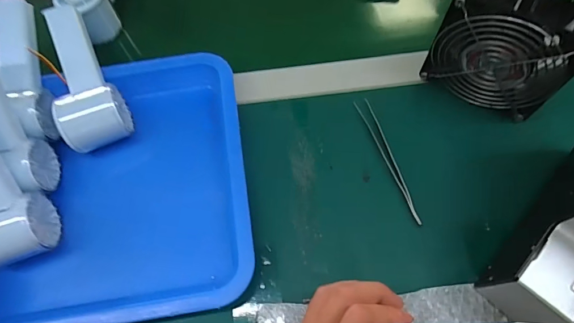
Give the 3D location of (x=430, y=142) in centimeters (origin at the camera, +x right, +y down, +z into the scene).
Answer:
(16.7, -2.2, 43.6)

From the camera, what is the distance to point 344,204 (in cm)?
36.6

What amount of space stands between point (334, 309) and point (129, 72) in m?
0.321

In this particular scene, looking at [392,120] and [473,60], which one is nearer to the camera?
[473,60]

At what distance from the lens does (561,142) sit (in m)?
0.362

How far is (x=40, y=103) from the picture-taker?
1.211 feet

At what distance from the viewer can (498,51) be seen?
34.1 centimetres

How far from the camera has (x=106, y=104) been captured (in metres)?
0.361

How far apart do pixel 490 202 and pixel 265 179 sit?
0.248 meters

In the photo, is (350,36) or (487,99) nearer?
(487,99)

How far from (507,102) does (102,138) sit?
16.19 inches

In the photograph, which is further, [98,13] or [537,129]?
[98,13]

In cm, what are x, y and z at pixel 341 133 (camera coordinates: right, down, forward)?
(5.8, -3.0, 39.7)

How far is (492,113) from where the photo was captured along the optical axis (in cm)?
40.2

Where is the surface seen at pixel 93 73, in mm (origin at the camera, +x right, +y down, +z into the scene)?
(-199, -91, 385)

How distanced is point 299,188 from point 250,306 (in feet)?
0.392

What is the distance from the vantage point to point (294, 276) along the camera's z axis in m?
0.343

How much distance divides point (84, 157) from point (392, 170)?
0.323m

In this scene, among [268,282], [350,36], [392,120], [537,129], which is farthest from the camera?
[350,36]

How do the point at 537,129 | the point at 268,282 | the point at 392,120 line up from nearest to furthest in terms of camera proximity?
the point at 268,282, the point at 537,129, the point at 392,120

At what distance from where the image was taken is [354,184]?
373mm

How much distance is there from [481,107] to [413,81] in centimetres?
7.7

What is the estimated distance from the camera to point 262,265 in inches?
13.70
